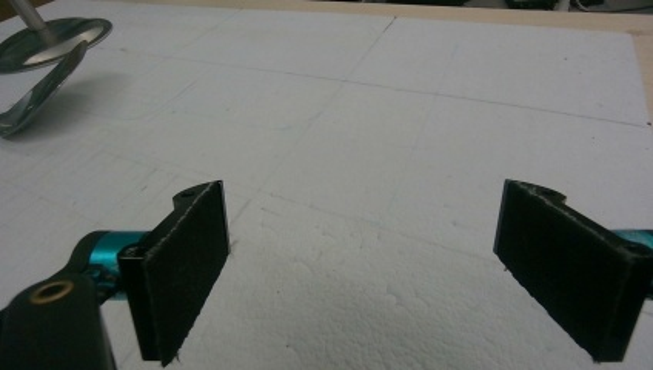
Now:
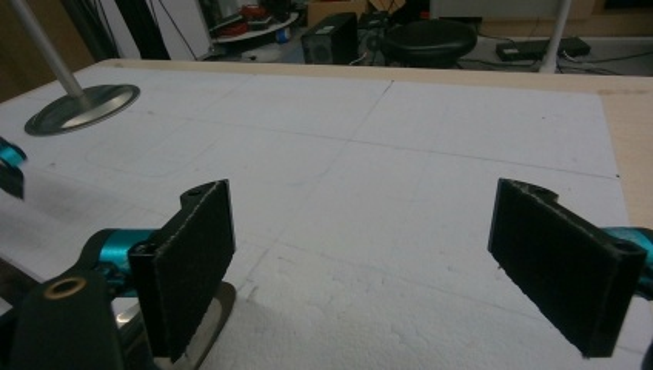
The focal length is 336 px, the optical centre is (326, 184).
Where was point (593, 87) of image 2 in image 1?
[625, 24]
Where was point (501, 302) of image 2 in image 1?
hidden
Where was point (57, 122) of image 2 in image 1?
[17, 59]
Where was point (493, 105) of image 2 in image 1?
[508, 45]
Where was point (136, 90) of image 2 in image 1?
[107, 24]
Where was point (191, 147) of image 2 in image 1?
[168, 87]
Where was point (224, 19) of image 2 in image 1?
out of view
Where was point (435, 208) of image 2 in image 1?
[439, 157]
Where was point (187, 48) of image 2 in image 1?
out of view
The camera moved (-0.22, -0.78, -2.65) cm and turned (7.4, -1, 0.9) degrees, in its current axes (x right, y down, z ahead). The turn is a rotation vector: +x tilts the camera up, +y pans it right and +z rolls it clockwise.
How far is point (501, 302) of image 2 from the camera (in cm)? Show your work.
Match in image 1: hidden, so can't triangulate
Estimated depth ≈ 16.8 cm
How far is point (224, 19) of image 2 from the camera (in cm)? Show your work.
Match in image 1: out of view, so can't triangulate
Estimated depth ≈ 286.7 cm
